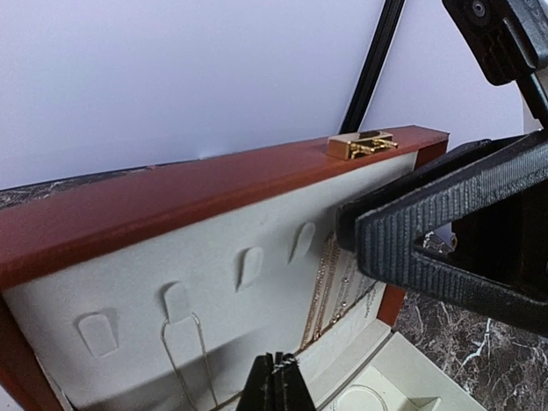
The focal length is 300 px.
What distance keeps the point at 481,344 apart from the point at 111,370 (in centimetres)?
42.9

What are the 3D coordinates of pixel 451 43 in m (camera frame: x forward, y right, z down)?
(0.464, 0.352, -0.319)

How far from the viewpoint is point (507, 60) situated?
0.085 m

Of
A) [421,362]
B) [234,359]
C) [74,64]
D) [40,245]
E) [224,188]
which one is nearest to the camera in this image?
[40,245]

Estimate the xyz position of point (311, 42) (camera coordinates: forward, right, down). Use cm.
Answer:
(50.8, 7.1, -30.6)

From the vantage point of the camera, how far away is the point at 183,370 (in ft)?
0.321

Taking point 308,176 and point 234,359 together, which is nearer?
point 308,176

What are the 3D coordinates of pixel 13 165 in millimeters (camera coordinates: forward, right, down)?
(327, -386, -60)

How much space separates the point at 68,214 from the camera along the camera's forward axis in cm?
5.3

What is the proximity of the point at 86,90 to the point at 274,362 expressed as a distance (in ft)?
1.389

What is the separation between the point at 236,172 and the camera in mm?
80

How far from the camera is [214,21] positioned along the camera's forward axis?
39.1 cm

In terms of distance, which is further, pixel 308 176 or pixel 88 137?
pixel 88 137

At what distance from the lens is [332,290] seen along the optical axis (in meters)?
0.156

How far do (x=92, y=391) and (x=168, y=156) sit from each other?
462 millimetres

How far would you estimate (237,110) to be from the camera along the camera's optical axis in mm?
518

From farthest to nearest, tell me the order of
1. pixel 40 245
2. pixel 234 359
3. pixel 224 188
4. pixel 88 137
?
1. pixel 88 137
2. pixel 234 359
3. pixel 224 188
4. pixel 40 245

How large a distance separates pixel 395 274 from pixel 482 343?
38.2cm

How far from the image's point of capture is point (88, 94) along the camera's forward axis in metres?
0.350

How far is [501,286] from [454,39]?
59.9cm

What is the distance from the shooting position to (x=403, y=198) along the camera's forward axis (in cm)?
7.5

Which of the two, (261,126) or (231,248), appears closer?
(231,248)

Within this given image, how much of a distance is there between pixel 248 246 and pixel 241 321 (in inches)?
1.43
